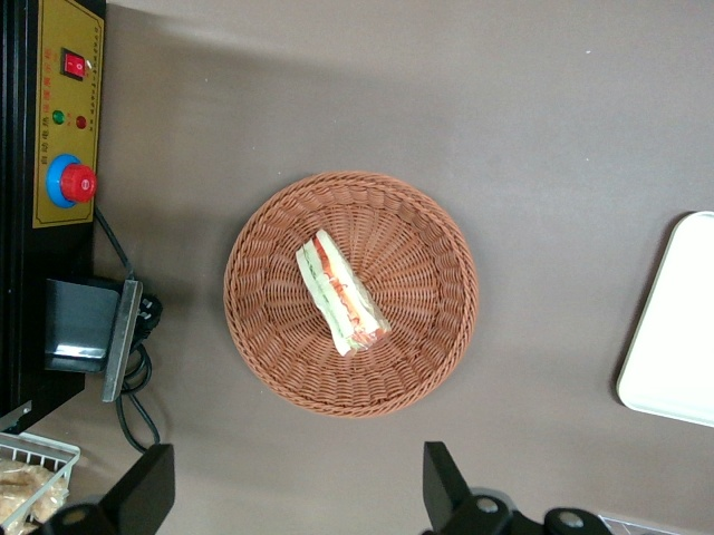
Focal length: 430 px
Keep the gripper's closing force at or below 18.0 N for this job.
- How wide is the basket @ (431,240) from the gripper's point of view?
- 0.294 m.
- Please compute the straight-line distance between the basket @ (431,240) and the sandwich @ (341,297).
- 0.136 m.
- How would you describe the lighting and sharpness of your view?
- The view is fairly sharp and evenly lit, with soft shadows on the grey surface.
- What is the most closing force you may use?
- 18.0 N
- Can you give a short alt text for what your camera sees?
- Wrapped sandwich in a round wicker basket
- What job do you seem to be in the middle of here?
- I seem to be handling a packaged sandwich at a round woven basket.
